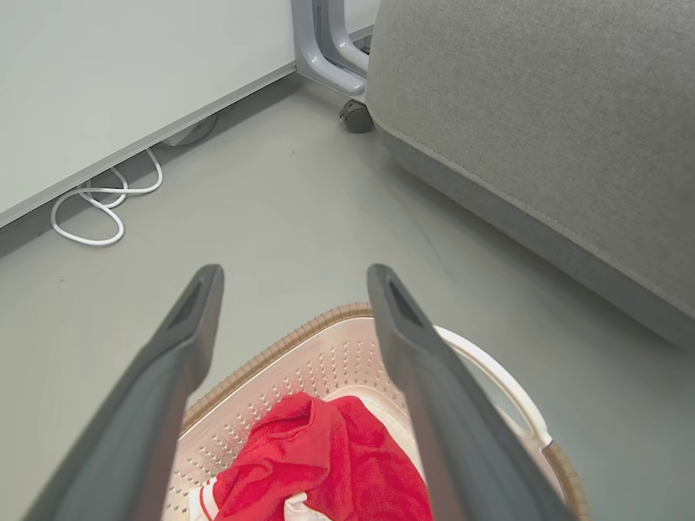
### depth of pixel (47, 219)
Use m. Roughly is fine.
0.57

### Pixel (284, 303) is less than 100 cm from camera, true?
yes

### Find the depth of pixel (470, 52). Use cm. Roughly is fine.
37

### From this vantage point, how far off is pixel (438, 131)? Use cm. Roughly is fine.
45

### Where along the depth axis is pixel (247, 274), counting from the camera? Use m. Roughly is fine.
0.52

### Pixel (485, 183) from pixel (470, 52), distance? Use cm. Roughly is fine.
14

